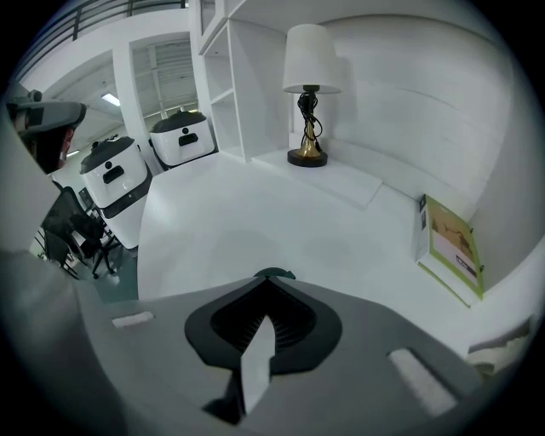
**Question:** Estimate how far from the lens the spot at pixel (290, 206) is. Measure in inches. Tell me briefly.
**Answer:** In this image, the depth of the spot at pixel (290, 206) is roughly 10 in.

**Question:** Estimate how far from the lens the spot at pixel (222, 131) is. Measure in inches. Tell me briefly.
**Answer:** In this image, the depth of the spot at pixel (222, 131) is roughly 22 in.

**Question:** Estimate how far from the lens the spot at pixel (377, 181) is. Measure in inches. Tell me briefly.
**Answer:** In this image, the depth of the spot at pixel (377, 181) is roughly 12 in.

